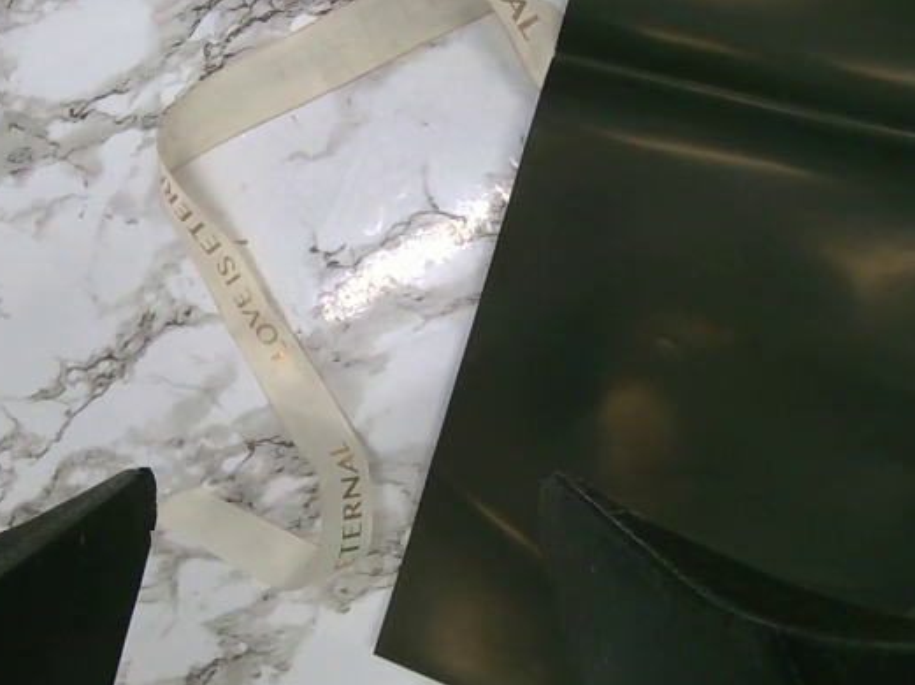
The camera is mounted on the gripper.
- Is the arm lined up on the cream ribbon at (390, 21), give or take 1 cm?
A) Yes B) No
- B)
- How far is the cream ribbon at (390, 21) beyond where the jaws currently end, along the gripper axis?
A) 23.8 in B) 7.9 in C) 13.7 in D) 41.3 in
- B)
